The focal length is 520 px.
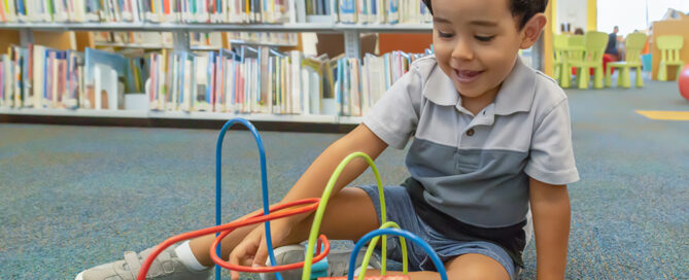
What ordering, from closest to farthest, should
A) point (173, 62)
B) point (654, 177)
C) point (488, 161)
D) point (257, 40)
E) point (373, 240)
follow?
point (373, 240) < point (488, 161) < point (654, 177) < point (173, 62) < point (257, 40)

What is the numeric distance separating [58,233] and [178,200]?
281 mm

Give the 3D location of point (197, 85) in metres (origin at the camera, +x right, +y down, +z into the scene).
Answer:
(-0.68, -0.25, 2.41)

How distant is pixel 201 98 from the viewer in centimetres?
242

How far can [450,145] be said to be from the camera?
0.72 meters

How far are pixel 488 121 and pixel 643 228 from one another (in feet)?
1.88

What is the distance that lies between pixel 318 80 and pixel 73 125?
1281mm

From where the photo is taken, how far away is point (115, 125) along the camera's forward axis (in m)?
2.61

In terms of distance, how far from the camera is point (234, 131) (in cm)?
240

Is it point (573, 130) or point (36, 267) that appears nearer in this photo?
point (36, 267)

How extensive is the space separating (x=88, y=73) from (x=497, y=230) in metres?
2.26

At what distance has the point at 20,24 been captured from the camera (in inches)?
98.4

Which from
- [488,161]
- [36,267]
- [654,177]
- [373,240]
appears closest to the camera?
[373,240]

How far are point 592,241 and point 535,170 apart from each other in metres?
0.39

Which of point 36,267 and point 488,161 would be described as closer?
point 488,161

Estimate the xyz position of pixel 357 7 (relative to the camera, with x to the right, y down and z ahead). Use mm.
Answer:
(56, -556, 2199)

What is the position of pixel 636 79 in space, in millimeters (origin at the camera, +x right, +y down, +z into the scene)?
(3204, -660, 5738)

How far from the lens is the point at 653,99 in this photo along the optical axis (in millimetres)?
4137

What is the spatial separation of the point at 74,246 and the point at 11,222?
0.85 ft

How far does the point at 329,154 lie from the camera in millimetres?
730

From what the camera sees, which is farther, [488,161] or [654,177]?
[654,177]

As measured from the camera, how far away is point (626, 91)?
16.8 ft

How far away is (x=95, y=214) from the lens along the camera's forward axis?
114 cm
